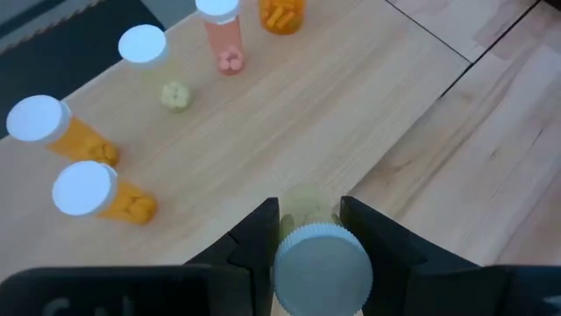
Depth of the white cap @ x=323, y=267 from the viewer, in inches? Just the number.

2.7

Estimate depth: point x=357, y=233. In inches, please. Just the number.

3.3

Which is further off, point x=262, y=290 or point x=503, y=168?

point x=503, y=168

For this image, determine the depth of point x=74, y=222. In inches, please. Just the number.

7.3

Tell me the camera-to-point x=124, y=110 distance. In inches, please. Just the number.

8.4

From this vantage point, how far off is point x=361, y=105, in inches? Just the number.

8.6

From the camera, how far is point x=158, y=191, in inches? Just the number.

7.6

